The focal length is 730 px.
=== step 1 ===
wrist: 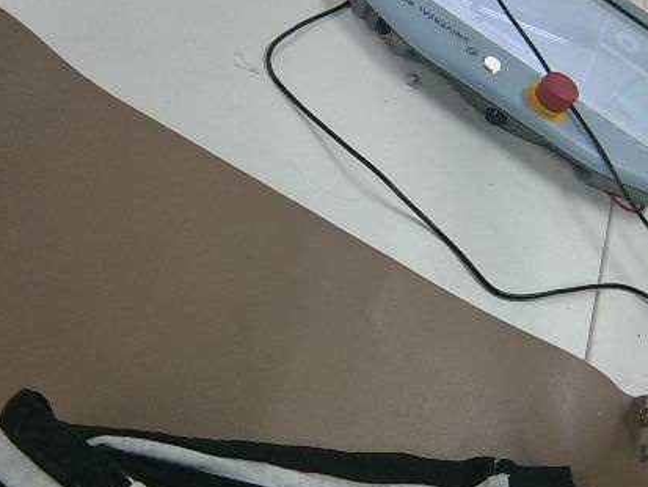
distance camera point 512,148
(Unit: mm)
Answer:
557 mm
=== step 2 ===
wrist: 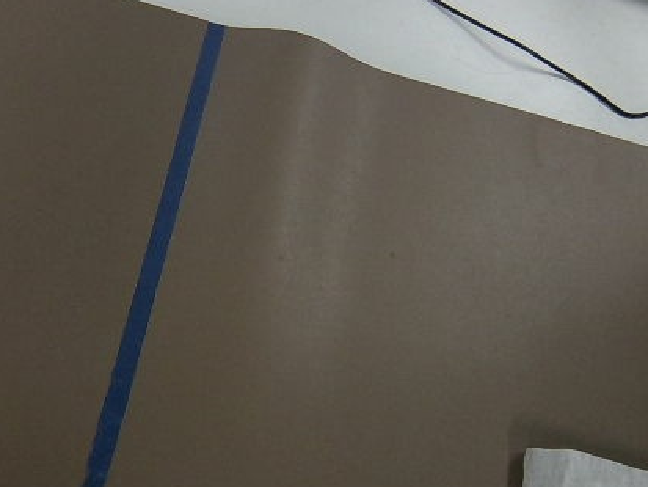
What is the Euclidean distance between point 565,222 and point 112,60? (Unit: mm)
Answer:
270 mm
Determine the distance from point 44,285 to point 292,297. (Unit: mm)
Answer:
119 mm
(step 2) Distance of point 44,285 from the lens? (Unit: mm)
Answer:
343 mm
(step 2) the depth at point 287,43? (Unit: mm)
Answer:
426 mm
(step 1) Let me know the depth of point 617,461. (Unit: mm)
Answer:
301 mm
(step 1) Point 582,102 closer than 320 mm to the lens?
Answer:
no
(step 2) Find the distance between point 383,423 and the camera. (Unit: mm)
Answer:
355 mm
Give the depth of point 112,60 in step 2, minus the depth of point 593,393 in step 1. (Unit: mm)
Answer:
83 mm
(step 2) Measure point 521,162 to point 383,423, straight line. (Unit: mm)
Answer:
181 mm
